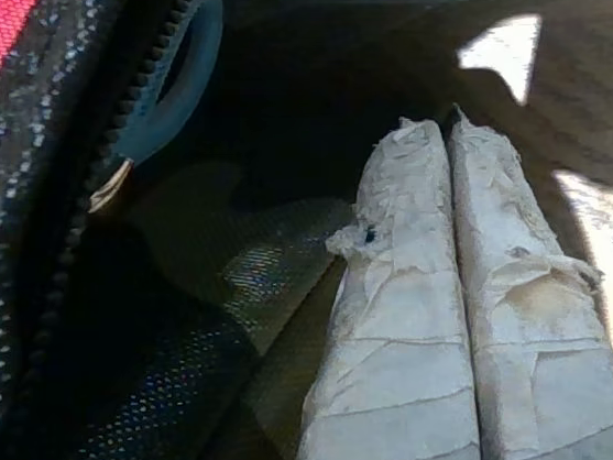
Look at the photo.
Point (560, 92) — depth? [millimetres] 171 mm.
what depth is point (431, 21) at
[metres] 0.178 m.
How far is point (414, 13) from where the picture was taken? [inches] 7.0 in.
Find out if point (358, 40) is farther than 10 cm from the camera Yes.
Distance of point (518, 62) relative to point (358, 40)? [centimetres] 4.4 cm.
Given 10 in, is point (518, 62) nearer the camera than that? Yes.
